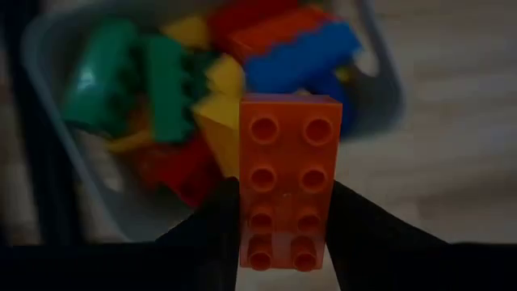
finger alignment to the grey bin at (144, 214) (cm; use signs: + is right and down) = -8, 4
lateral and vertical end effector move to the blue block at (299, 60) (cm; use signs: + is right and down) = 1, -5
distance from fingertips to the orange brick at (289, 124) (cm) = 4
